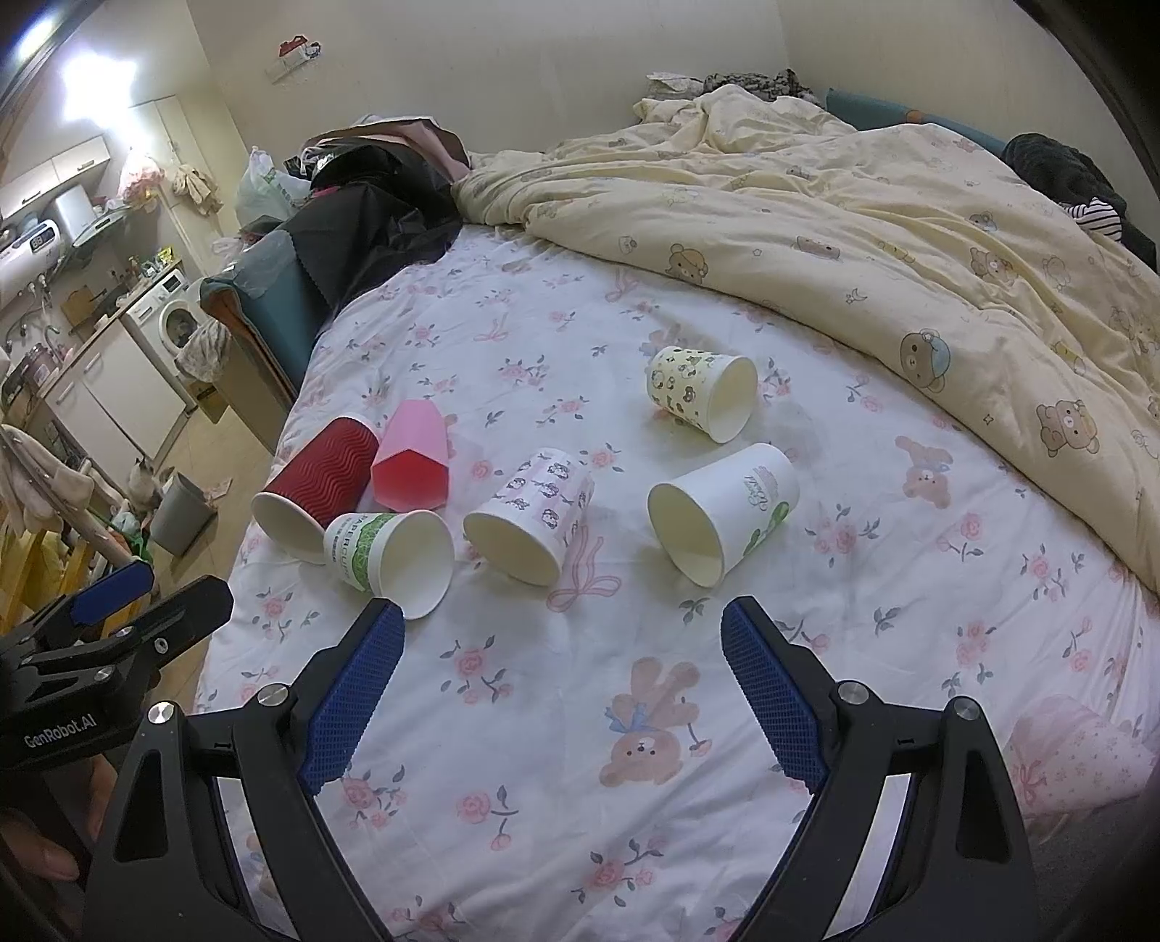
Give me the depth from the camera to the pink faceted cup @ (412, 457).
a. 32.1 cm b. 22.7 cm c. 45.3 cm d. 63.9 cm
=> a.
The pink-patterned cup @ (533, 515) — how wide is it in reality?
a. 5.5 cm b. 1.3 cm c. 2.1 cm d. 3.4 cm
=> a.
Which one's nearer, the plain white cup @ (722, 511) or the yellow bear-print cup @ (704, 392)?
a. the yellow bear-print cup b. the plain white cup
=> b.
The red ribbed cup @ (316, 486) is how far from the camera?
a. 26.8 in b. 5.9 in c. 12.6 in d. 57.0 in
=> c.
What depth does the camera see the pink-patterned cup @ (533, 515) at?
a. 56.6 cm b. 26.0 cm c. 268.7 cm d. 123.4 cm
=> b.
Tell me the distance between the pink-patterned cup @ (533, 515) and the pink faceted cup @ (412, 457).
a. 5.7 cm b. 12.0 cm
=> b.
